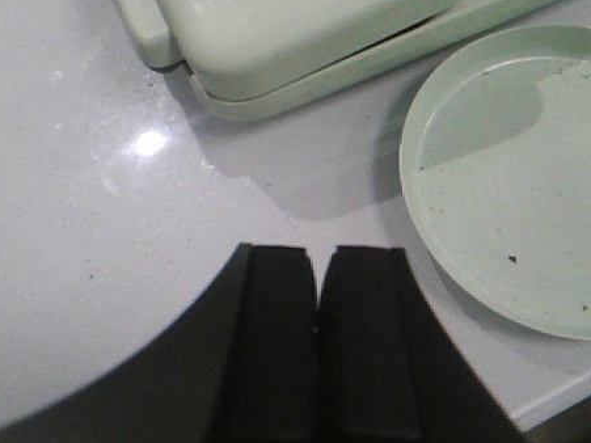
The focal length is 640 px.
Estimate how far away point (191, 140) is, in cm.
39.3
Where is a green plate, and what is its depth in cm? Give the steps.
Pixel: (570, 177)
Opposite edges: (570, 26), (570, 338)
Apparent size = 338 - 26 = 312 px
True size ~ 18.3 cm
Depth = focal length * true size / apparent size = 640 * 18.3 / 312 = 37.5 cm
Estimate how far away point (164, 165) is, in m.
0.387
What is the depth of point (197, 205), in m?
0.376
